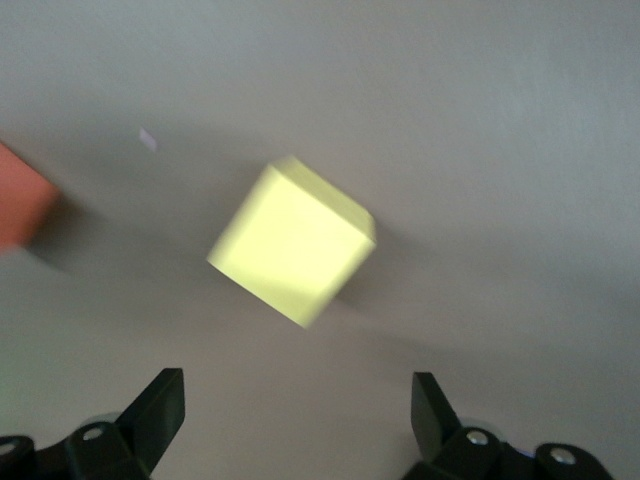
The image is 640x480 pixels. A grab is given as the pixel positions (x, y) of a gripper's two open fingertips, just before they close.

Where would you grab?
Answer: [[241, 195], [355, 275]]

